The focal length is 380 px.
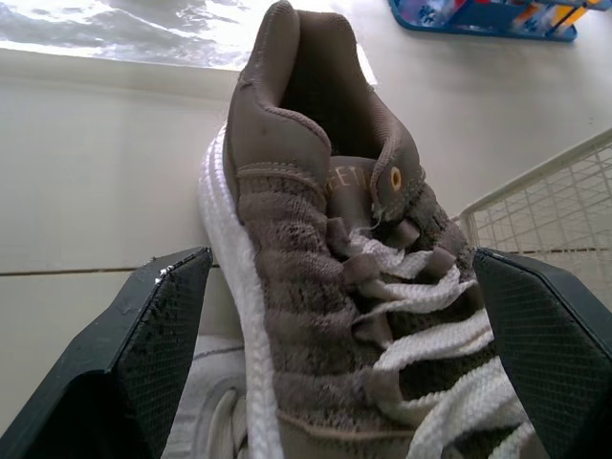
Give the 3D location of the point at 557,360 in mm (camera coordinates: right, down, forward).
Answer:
(45, 23, 68)

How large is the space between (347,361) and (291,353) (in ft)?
0.056

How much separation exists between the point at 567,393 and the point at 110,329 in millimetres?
79

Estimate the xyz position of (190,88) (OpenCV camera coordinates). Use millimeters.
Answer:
(-73, -89, 233)

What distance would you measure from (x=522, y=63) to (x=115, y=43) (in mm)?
379

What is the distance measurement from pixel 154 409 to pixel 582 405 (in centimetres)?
7.3

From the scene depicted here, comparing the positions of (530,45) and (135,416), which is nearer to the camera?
(135,416)

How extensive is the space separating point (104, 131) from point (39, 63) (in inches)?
2.03

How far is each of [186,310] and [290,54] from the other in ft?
0.363

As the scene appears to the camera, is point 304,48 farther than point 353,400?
Yes

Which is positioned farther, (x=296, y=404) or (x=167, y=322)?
(x=296, y=404)

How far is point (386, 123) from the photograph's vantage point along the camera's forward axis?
0.154 meters

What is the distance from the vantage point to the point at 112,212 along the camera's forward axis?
19.5cm

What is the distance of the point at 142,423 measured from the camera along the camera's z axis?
0.207ft

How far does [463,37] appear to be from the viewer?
0.362 metres

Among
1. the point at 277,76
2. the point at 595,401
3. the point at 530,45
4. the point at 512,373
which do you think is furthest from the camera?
the point at 530,45

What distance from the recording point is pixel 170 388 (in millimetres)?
74

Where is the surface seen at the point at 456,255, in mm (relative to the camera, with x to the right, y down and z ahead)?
(58, 10, 146)

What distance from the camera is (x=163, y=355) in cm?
7.0

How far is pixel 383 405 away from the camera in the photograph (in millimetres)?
104

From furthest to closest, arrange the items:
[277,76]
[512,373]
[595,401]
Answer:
[277,76]
[512,373]
[595,401]

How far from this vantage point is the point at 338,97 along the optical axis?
16.0cm

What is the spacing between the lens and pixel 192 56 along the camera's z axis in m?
0.240
